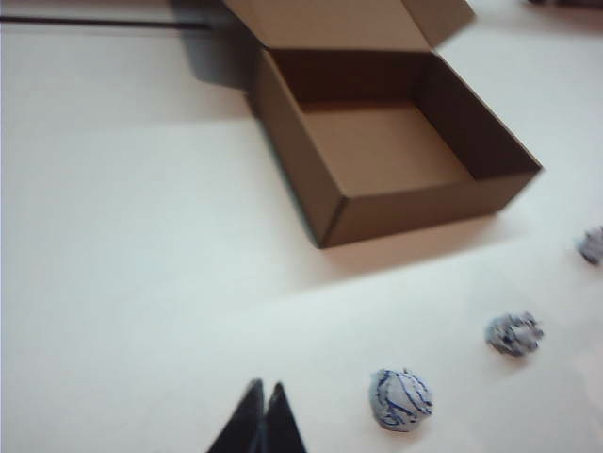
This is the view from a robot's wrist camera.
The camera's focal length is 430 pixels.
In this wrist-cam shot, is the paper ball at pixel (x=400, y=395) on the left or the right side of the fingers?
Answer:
right
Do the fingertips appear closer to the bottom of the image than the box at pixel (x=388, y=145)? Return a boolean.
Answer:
True
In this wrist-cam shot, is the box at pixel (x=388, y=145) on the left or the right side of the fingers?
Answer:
right
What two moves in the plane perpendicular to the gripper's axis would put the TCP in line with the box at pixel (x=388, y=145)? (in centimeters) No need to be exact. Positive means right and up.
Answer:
[9, -6]
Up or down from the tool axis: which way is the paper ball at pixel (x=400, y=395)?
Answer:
down
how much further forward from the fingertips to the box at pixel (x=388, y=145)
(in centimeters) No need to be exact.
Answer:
37
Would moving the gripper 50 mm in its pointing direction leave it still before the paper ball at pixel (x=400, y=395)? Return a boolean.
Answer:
True
